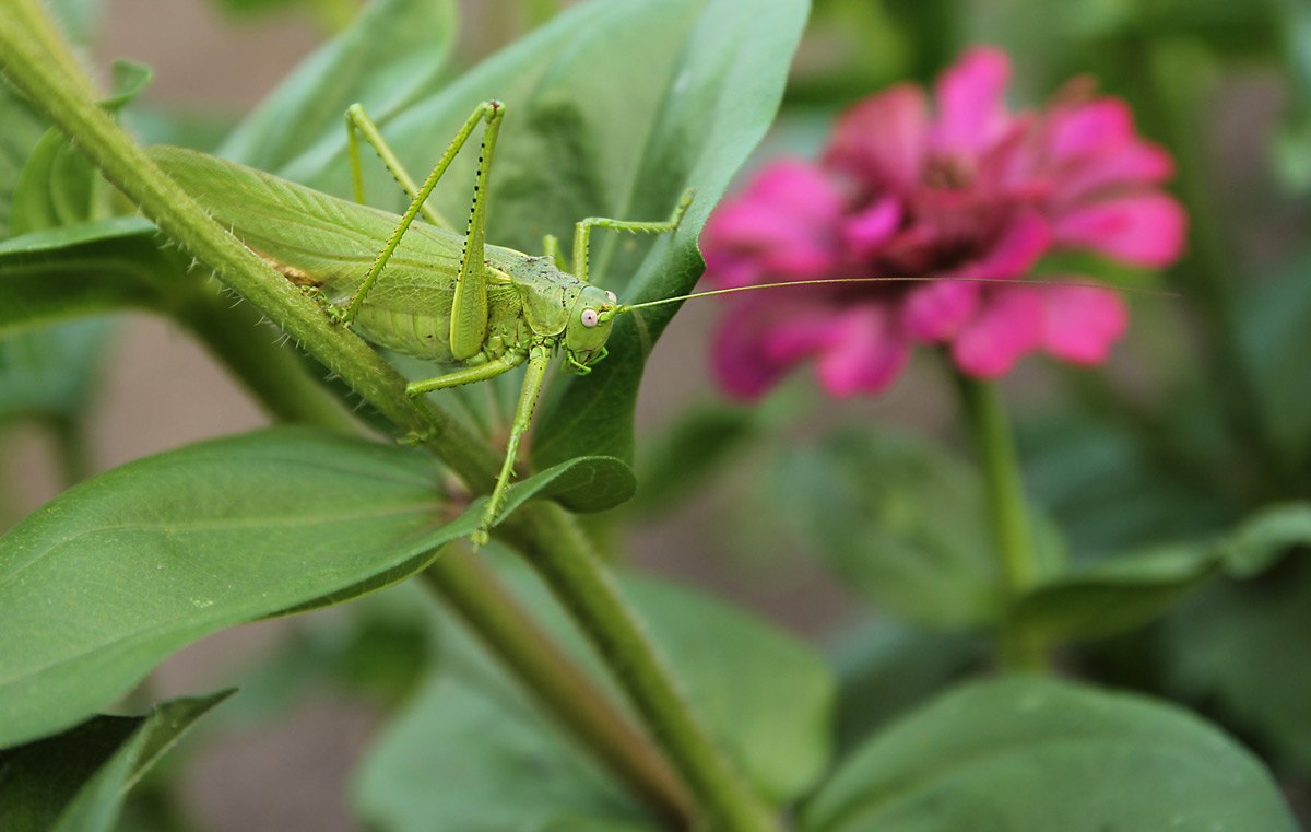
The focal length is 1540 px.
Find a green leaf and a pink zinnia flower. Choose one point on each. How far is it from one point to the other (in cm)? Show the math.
Green leaf: at (544, 769), depth ≈ 19.7 cm
Pink zinnia flower: at (937, 230), depth ≈ 18.3 cm
Difference across the image ≈ 8.2 cm
Depth difference = 19.7 - 18.3 = 1.4 cm
Total distance = √(difference across the image² + depth difference²) = √(8.2² + 1.4²) = 8.3 cm
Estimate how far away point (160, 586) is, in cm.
12.7
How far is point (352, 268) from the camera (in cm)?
15.7
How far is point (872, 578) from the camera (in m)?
0.200
